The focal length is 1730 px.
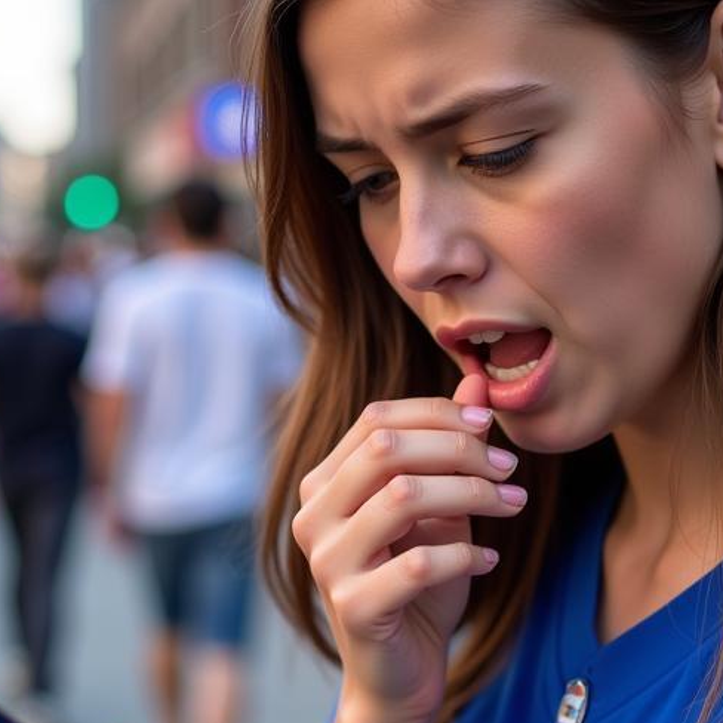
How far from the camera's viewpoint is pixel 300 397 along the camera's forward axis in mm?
2096

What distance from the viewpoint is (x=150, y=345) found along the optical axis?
20.8 ft

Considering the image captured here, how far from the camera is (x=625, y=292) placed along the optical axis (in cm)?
153

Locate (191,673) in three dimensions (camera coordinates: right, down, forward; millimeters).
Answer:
(-628, 1155, 6402)

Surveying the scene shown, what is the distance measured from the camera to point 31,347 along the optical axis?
7945mm

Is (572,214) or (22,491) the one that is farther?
(22,491)

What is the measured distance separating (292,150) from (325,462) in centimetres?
37

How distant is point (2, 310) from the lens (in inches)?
929

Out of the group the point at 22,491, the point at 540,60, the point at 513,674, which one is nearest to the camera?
the point at 540,60

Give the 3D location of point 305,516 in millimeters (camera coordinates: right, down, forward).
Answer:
(-51, 142, 1590)

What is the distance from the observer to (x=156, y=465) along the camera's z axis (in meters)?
6.33

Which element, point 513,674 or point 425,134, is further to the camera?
point 513,674

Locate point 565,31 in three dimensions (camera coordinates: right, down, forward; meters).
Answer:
(0.18, -0.28, 1.49)

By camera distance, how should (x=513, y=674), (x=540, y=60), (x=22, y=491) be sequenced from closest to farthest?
(x=540, y=60), (x=513, y=674), (x=22, y=491)

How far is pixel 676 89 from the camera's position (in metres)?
1.54

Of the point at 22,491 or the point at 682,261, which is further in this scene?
the point at 22,491

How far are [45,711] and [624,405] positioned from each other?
257 inches

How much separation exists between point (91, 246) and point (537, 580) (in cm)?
2355

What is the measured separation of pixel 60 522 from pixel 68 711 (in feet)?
2.93

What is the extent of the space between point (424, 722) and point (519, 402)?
35cm

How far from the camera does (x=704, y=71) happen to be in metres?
1.58

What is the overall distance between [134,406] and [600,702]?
16.1 ft

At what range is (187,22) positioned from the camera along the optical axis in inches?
1978
